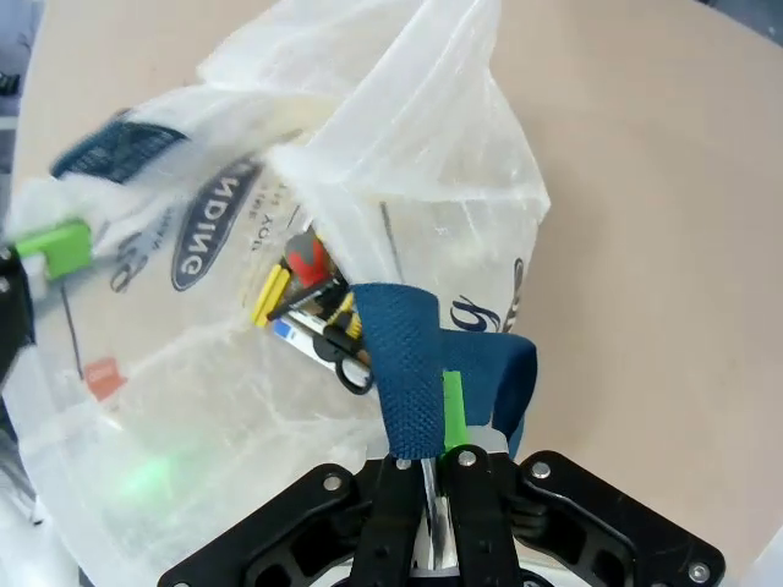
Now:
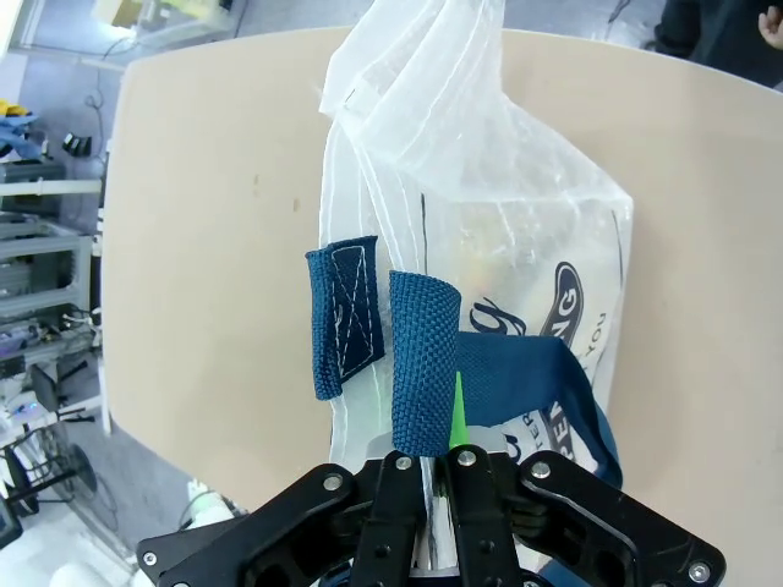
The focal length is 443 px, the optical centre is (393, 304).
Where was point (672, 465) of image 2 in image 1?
[548, 343]
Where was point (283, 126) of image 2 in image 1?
[182, 19]
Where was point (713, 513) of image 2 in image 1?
[601, 403]
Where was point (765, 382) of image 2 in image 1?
[647, 260]
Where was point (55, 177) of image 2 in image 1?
out of view
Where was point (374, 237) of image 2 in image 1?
moved
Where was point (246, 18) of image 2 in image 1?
out of view
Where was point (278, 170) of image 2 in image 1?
[173, 59]
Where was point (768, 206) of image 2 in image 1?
[645, 86]
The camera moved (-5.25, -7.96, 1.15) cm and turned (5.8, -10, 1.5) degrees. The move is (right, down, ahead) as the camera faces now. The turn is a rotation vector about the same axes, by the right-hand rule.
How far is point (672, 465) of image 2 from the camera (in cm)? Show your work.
Same point in image 1: (548, 343)
Lens distortion: too large to triangulate
Depth ≈ 32.7 cm
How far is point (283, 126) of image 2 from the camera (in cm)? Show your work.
Same point in image 1: (182, 19)
Lens distortion: too large to triangulate
Depth ≈ 42.6 cm
